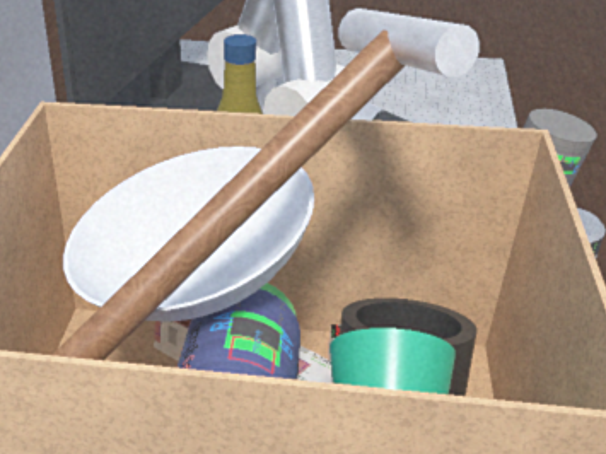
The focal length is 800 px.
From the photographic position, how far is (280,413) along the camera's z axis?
0.41m

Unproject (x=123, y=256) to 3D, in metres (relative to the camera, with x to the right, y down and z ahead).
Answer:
(-0.133, 0.022, 0.587)

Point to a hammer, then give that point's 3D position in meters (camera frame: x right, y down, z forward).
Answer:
(279, 162), at (-0.014, -0.037, 0.471)

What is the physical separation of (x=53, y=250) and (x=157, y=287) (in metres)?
0.27

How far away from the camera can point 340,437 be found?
1.364ft

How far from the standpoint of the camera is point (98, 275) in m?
0.56

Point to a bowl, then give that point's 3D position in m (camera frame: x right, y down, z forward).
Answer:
(163, 210), at (-0.108, -0.013, 0.616)

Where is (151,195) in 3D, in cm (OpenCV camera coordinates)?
(-11.7, -2.5, 61.6)

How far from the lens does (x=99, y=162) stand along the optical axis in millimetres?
676

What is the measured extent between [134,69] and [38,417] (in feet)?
2.18

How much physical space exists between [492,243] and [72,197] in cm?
36.2

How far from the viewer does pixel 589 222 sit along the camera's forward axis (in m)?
0.70

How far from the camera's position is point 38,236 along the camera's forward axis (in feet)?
2.14

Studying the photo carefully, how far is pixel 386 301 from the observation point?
634 millimetres

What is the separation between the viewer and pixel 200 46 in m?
1.35
